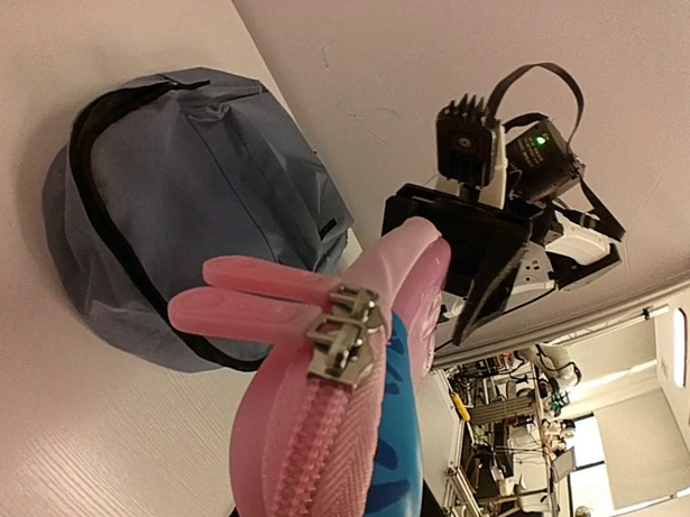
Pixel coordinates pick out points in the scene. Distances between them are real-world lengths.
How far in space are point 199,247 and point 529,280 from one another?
0.492 m

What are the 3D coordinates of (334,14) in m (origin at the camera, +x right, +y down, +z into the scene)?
(-0.019, -0.495, 0.667)

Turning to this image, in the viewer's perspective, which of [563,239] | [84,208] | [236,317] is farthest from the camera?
[563,239]

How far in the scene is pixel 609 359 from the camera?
173.42 inches

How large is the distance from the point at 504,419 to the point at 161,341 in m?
3.444

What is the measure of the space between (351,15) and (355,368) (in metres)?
0.771

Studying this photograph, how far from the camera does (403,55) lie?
2.197 ft

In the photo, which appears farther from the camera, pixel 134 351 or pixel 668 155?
pixel 668 155

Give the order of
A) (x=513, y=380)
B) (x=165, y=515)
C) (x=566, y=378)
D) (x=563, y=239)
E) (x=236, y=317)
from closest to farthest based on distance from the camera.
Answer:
(x=236, y=317)
(x=165, y=515)
(x=563, y=239)
(x=566, y=378)
(x=513, y=380)

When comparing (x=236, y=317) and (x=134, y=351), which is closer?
(x=236, y=317)

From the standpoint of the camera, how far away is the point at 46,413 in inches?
8.40

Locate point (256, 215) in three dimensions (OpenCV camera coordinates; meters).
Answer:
(-0.094, -0.045, 0.398)

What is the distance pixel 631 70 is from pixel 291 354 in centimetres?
81.9

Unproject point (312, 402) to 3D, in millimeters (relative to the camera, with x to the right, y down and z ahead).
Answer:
(-7, 31, 79)

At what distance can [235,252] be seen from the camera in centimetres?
35.9

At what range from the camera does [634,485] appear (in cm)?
339.2

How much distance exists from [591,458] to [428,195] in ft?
19.680

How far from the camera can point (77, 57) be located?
318 mm

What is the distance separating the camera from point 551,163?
261 mm

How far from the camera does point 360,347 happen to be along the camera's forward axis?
0.292 feet

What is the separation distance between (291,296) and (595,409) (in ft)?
21.557

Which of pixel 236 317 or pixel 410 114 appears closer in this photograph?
pixel 236 317

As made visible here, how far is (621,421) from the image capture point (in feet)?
14.241
